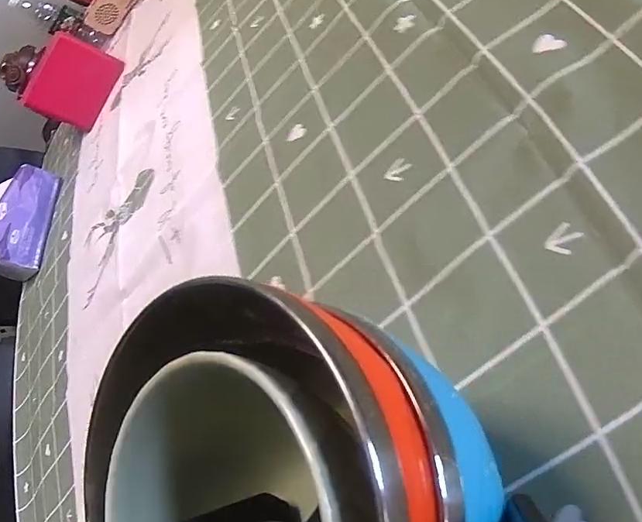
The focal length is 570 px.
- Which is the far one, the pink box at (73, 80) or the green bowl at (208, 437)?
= pink box
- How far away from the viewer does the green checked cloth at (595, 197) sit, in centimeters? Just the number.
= 21
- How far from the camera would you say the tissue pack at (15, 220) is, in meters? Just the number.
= 0.78
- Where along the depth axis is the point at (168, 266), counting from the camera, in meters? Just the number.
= 0.45
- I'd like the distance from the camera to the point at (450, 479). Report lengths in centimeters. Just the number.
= 11
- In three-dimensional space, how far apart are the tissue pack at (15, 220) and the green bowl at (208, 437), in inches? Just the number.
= 30
